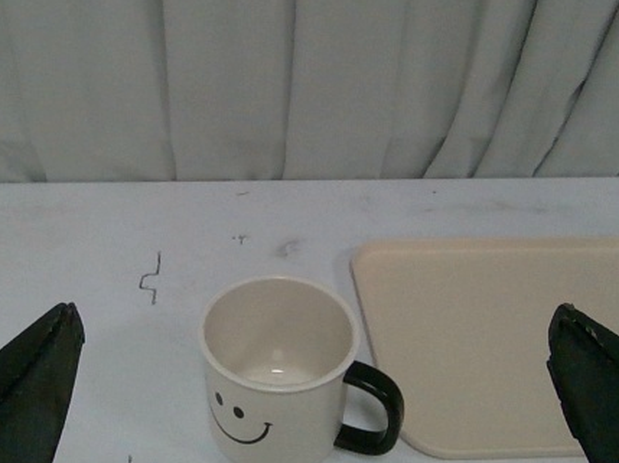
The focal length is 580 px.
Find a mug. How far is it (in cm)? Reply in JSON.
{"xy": [277, 336], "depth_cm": 40.2}
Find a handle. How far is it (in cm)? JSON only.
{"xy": [355, 439], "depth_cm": 34.7}
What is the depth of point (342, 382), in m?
0.317
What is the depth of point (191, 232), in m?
0.563
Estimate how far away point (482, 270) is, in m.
0.511
